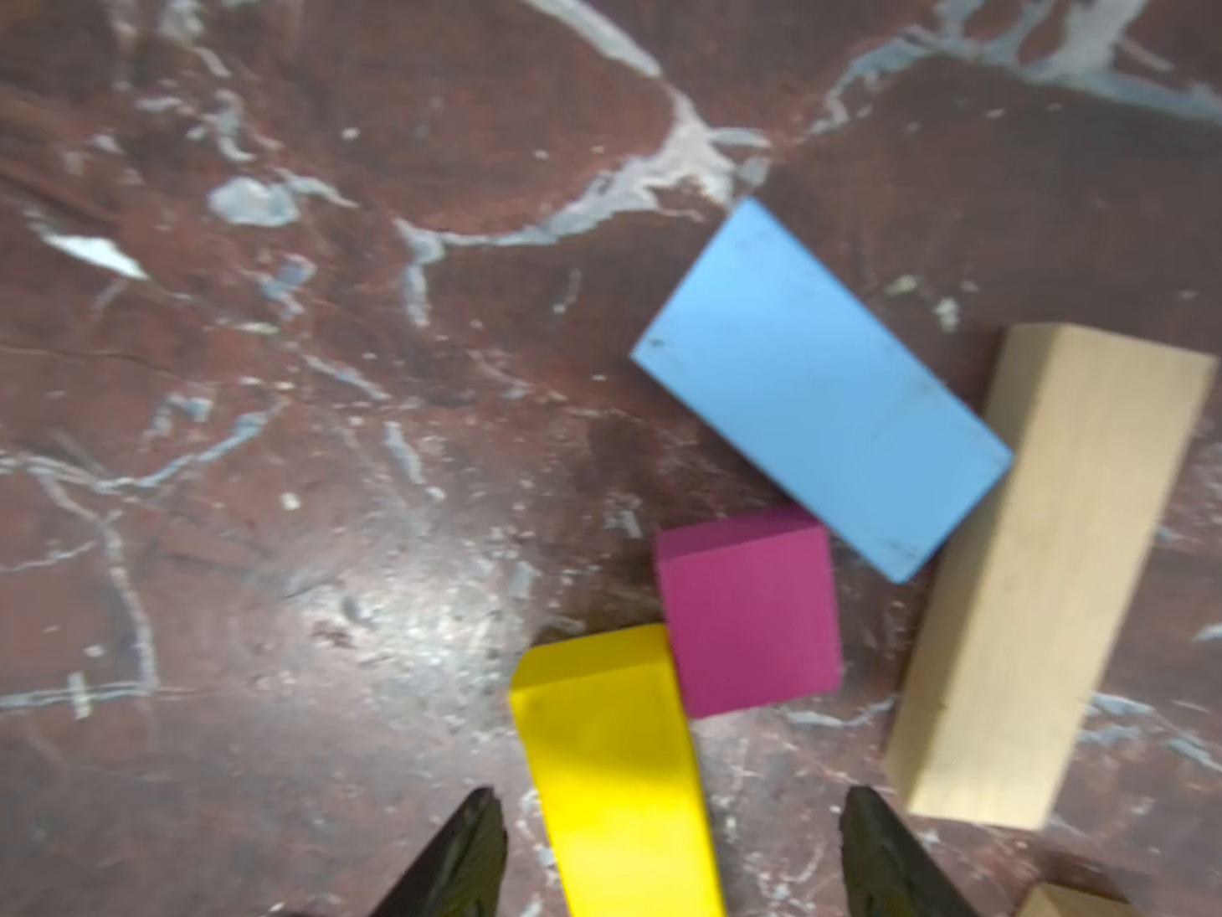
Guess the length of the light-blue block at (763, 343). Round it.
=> About 0.06 m
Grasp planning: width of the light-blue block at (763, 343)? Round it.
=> About 0.03 m
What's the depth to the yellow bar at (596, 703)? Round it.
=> About 0.10 m
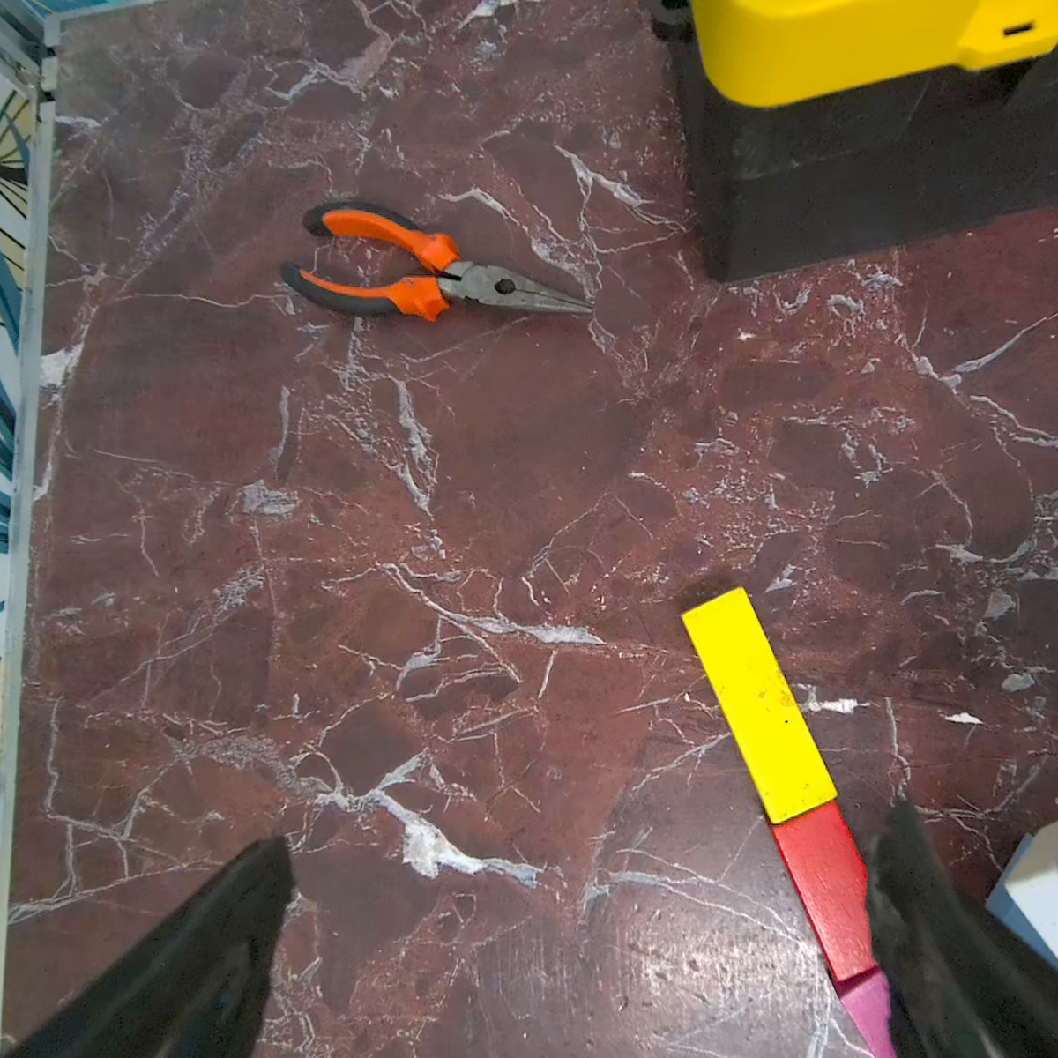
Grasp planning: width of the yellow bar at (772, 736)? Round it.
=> About 0.03 m
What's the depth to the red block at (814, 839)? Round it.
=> About 0.25 m
